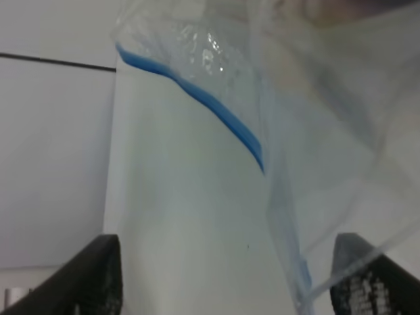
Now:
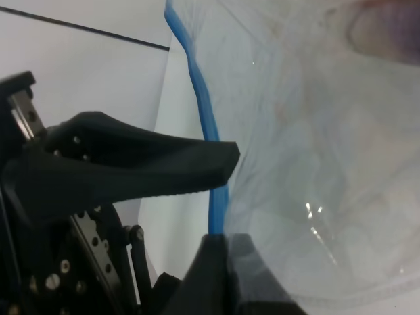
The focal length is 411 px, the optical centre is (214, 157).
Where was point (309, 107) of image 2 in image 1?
[245, 115]
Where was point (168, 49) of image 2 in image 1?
[114, 70]
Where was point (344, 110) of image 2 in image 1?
[275, 114]
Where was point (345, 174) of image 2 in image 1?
[282, 175]
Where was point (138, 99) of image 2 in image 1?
[88, 123]
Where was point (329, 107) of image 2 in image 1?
[262, 113]
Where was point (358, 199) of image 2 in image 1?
[296, 199]
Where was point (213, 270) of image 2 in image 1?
on the gripper
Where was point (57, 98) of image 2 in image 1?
[2, 131]
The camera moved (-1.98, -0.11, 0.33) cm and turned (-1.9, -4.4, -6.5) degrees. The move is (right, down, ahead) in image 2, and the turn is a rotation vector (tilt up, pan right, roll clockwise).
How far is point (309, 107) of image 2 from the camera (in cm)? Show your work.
Match in image 1: (245, 115)
Lens distortion: small
With the camera's turn undone = (245, 115) rotated by (1.9, 4.4, 6.5) degrees = (283, 106)
Shift in x = 283 - 309 = -26 px
Pixels from centre = 283 - 214 = 69 px
Depth = (focal length * move right - pixels from centre * move ahead) / shift = (411 * (-1.98) - 69 * 0.33) / (-26) = (-813.78 - 22.77) / (-26) = -836.55 / (-26) = 32.2 cm
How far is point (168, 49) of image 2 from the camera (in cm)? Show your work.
Match in image 1: (114, 70)
Lens distortion: small
With the camera's turn undone = (114, 70) rotated by (1.9, 4.4, 6.5) degrees = (157, 48)
Shift in x = 157 - 168 = -11 px
Pixels from centre = 157 - 214 = -57 px
Depth = (focal length * move right - pixels from centre * move ahead) / shift = (411 * (-1.98) - (-57) * 0.33) / (-11) = (-813.78 - (-18.81)) / (-11) = -794.97 / (-11) = 72.3 cm
